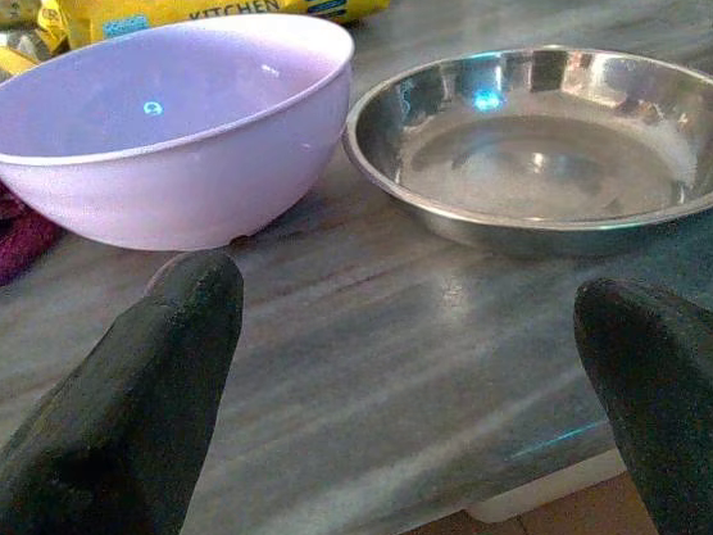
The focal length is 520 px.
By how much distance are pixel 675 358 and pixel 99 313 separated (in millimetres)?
191

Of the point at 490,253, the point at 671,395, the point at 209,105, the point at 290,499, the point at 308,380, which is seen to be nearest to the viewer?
the point at 671,395

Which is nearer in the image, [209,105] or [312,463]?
[312,463]

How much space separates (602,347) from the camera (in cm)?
9.0

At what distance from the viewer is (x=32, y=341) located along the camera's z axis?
19.3 centimetres

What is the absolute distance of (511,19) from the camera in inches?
15.67

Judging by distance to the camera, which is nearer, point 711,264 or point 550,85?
point 711,264

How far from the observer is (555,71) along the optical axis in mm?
254

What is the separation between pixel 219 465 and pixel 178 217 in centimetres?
7.9

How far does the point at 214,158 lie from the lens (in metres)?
0.158

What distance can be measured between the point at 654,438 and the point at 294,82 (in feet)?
0.680

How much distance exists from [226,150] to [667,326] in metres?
0.127

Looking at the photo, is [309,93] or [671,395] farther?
[309,93]

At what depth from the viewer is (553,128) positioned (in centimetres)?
24.6

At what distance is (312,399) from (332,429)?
12mm

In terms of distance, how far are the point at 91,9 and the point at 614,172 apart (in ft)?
1.101

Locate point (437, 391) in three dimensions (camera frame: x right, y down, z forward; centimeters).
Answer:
(2.4, 3.6, 15.2)

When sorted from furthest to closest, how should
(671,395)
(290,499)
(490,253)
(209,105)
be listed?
(209,105) → (490,253) → (290,499) → (671,395)

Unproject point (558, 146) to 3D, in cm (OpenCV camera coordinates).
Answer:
(9.4, -5.6, 23.8)

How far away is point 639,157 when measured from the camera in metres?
0.220

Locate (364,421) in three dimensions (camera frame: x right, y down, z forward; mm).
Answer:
(3, 43, 148)

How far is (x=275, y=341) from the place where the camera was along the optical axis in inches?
6.89

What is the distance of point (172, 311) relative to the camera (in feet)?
0.252
